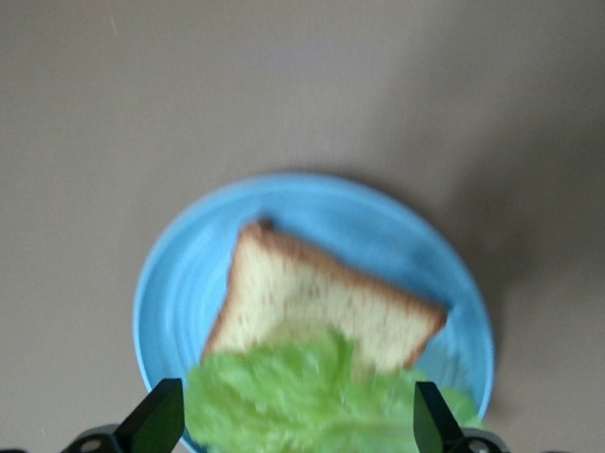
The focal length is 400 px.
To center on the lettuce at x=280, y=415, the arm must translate left.
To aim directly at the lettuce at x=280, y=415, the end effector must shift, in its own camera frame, down.
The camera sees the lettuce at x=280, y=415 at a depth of 0.18 meters.
